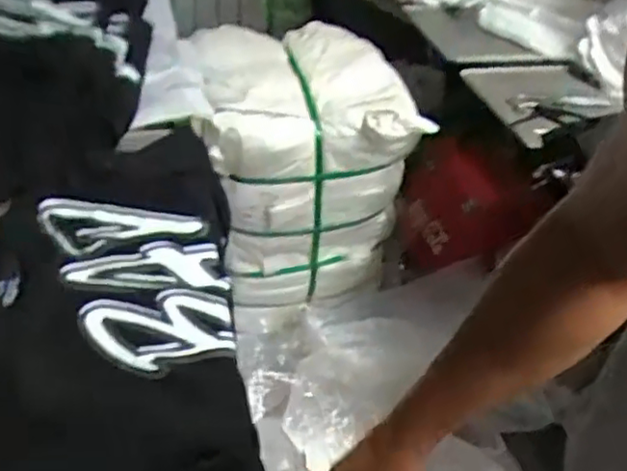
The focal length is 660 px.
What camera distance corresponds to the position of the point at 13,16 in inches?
44.91

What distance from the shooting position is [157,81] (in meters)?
1.353

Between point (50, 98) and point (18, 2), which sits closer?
point (50, 98)

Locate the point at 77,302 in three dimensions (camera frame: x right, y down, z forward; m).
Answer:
(-0.297, 0.085, 0.836)

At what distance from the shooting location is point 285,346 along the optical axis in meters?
1.799

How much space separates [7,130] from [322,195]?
0.716 meters

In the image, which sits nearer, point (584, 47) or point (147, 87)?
point (147, 87)

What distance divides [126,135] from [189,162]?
18.1cm

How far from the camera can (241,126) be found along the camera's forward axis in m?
1.442

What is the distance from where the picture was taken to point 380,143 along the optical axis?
5.233ft

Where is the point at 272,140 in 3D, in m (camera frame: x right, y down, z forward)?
(-0.093, -0.215, 1.501)

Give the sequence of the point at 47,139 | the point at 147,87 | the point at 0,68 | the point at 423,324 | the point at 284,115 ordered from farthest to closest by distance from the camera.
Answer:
the point at 423,324, the point at 284,115, the point at 147,87, the point at 47,139, the point at 0,68

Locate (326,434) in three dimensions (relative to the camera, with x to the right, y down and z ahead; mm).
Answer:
(30, 472, 1560)

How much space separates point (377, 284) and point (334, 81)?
0.614 m

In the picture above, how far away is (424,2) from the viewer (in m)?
2.077

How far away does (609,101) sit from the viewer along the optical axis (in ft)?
4.674

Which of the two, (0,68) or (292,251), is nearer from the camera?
(0,68)

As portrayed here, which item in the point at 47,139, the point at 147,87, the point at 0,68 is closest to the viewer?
the point at 0,68

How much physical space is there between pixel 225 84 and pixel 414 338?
0.777 metres

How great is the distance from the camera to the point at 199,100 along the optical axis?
1375 millimetres

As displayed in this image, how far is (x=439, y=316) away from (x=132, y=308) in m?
1.055

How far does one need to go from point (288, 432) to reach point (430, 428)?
3.460 feet

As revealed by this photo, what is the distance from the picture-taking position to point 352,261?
1.823m
